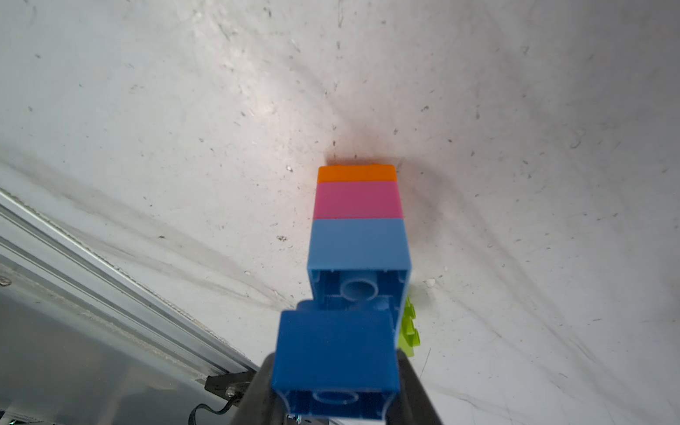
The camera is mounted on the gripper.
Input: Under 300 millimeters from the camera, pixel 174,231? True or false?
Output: true
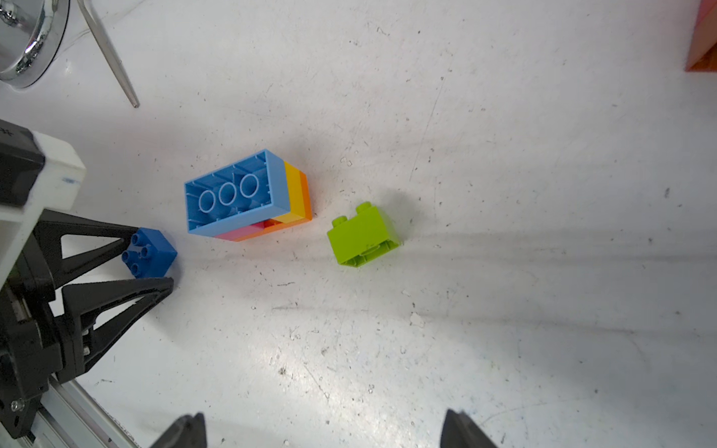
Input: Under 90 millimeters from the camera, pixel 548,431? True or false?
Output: false
